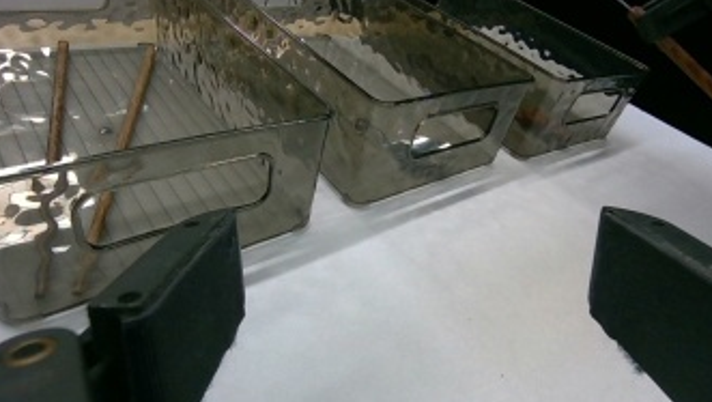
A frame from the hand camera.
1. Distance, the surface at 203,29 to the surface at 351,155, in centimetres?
Approx. 14.3 cm
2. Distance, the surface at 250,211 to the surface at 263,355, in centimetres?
Approx. 7.0 cm
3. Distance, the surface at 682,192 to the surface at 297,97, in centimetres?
Approx. 37.1 cm
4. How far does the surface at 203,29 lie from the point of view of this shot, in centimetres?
Approx. 32.5 cm
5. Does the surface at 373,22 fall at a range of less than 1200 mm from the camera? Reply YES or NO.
YES
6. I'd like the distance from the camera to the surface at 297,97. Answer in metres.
Approx. 0.253 m
